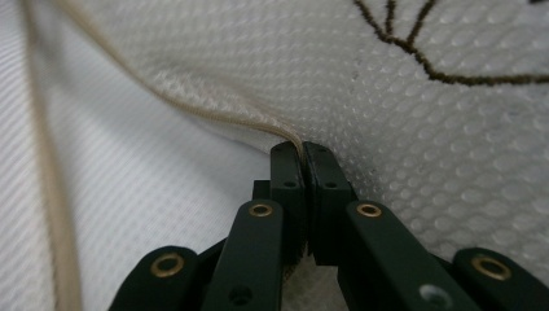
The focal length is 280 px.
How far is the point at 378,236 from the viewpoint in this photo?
61mm

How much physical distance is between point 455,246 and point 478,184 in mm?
19

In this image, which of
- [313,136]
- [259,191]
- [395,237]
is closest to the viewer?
[395,237]

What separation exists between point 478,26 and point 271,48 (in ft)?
0.212

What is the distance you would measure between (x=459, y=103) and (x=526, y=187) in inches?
0.92

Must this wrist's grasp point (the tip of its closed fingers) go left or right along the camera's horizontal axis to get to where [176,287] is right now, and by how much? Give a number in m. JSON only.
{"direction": "left", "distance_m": 0.027}

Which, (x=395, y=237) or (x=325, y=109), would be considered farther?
(x=325, y=109)

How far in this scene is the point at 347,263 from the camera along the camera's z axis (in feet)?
0.239

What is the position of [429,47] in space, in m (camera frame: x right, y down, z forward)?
(0.038, -0.026, 0.068)

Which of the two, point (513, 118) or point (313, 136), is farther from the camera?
point (313, 136)

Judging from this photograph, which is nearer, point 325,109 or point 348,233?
point 348,233

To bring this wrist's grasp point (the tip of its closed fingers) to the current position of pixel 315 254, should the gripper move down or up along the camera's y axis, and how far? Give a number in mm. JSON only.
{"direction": "down", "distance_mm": 23}

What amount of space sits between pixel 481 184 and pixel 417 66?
33 millimetres

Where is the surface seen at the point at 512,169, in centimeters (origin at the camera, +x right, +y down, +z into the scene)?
(5.3, 0.3, 6.3)

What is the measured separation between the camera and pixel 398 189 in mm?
86

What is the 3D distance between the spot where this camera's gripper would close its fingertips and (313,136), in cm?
1.7

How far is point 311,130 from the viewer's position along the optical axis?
4.62 inches

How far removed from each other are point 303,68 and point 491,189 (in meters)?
0.066

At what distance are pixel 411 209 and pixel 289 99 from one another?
6.2 centimetres

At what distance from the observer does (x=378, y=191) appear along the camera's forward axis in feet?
0.306

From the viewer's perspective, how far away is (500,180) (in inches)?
2.55

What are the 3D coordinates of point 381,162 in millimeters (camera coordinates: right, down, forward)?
(34, 2, 88)

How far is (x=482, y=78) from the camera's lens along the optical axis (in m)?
0.063

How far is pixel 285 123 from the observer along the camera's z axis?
5.22 inches

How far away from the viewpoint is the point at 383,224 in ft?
0.214

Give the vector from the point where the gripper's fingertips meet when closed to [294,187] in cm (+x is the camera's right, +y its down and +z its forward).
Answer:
(-0.3, 0.3, -3.2)

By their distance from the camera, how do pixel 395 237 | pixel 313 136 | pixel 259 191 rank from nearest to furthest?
pixel 395 237
pixel 259 191
pixel 313 136
